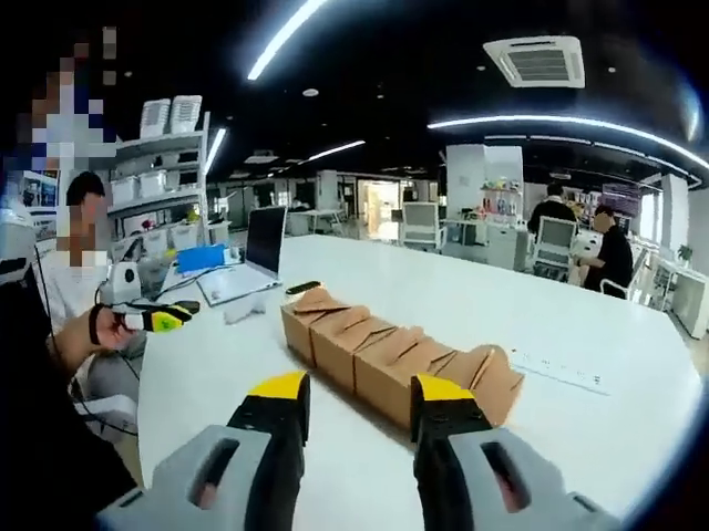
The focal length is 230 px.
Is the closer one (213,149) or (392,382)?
(392,382)

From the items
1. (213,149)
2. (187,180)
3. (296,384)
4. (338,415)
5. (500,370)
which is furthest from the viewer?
(213,149)

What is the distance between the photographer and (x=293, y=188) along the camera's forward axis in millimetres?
5309

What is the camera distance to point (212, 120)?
2.638 m

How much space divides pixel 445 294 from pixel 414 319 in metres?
0.172

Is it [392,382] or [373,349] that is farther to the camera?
[373,349]

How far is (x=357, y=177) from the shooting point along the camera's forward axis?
16.739 ft

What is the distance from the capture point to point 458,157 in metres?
4.514

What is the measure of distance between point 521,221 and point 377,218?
3060 millimetres

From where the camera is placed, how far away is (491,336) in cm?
41.4

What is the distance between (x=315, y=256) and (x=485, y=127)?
13.945ft

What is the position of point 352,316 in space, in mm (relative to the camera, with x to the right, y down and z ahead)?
(-10, 72, 335)

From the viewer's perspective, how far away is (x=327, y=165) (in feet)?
16.756

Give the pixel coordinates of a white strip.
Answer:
[559,370]

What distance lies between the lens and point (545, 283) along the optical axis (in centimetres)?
65.8

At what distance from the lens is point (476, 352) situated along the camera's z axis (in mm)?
216

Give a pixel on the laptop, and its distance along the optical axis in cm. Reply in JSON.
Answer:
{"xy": [250, 261], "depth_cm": 88.6}

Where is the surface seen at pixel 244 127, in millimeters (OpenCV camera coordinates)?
(-2056, -2496, 3253)

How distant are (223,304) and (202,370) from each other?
29.7cm
